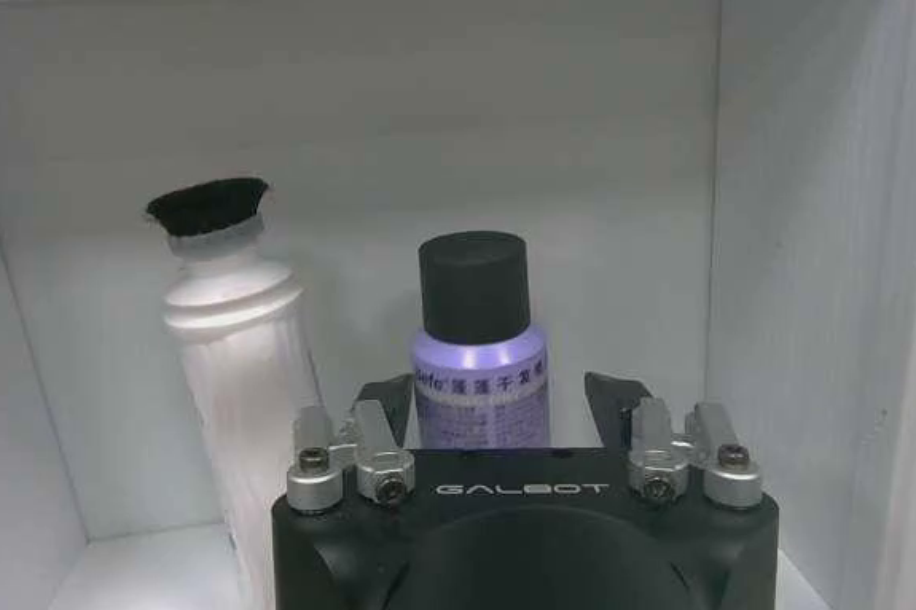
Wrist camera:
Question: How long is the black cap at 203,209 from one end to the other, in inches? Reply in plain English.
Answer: The actual length of the black cap at 203,209 is close to 1.1 inches.

